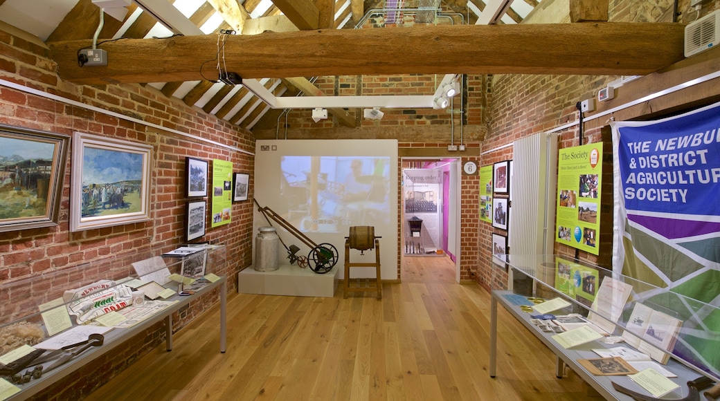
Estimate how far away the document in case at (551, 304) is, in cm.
229.5
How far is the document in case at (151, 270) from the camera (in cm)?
261.7
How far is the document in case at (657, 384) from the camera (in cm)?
144.5
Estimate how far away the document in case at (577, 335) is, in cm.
188.7
